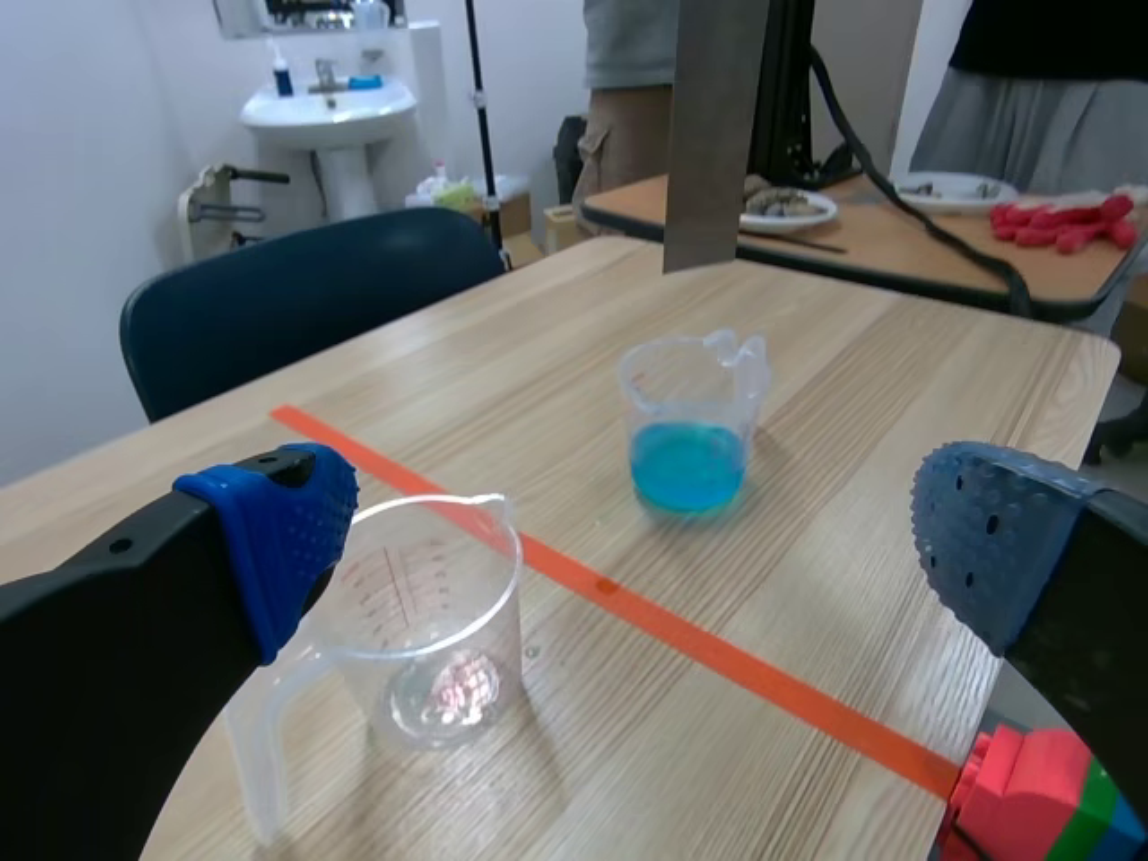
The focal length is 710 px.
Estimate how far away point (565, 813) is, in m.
0.29
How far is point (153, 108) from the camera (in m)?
2.10
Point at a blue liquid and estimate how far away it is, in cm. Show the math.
Pixel: (687, 465)
Edge pixels: (632, 468), (743, 468)
Size in pixels = 743 - 632 = 111 px
Physical size: about 7.0 cm
Depth = focal length * physical size / size in pixels = 710 * 7.0 / 111 = 44.8 cm
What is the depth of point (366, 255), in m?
0.78
